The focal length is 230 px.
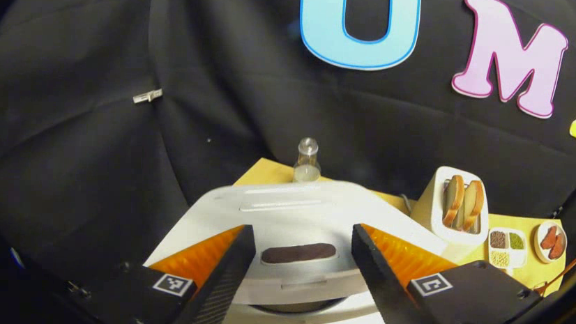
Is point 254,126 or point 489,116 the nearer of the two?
point 489,116

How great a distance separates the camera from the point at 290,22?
43.9 cm

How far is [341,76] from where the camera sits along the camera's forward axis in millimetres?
476

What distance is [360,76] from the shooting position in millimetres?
461

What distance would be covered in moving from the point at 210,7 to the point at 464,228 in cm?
81.5

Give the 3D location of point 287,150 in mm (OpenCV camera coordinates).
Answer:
(-1, -36, 642)

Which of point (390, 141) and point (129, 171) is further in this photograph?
point (129, 171)

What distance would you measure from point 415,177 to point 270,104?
1.512 ft

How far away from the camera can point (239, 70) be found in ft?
1.781

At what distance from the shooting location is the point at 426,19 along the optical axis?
1.031ft

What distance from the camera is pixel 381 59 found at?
418 millimetres

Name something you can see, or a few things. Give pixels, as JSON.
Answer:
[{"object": "small glass bottle", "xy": [306, 162]}]

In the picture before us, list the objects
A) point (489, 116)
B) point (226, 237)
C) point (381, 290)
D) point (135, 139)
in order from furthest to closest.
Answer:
point (135, 139), point (489, 116), point (226, 237), point (381, 290)

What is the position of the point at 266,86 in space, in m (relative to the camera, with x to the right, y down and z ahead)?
(-0.058, -0.223, 0.548)

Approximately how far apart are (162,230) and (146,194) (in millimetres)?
245

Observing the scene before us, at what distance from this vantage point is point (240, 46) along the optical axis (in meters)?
0.501

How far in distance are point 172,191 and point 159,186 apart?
78mm

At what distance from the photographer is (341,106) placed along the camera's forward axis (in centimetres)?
52.0
